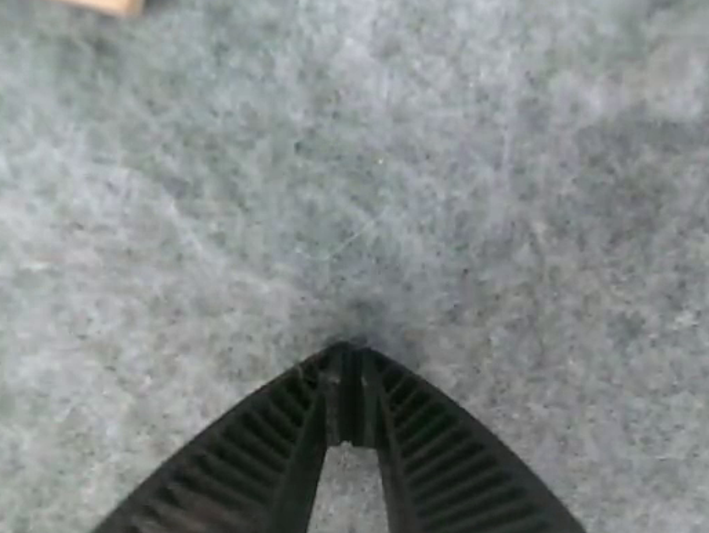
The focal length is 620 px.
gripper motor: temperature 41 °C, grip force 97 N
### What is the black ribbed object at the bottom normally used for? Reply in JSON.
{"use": "gripping and picking up objects"}

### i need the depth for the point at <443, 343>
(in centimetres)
11.9 cm

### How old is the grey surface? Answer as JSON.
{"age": null, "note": "can't tell from the photo"}

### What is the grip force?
The grip force is 97 N.

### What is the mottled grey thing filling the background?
It looks like a grey carpet or felt-like surface.

